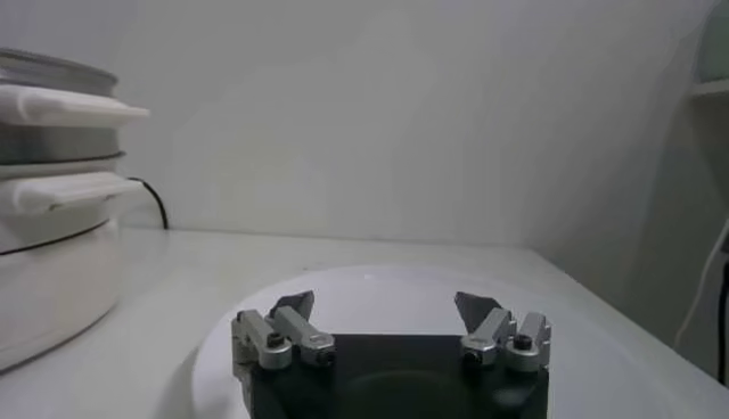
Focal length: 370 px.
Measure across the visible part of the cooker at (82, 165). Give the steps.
Physical size: about 21.9 cm
Edges: (82, 64), (82, 331)
Size in the image = 331 - 64 = 267 px
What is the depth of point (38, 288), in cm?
27.3
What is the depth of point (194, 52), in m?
0.583
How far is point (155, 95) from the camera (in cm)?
60.1
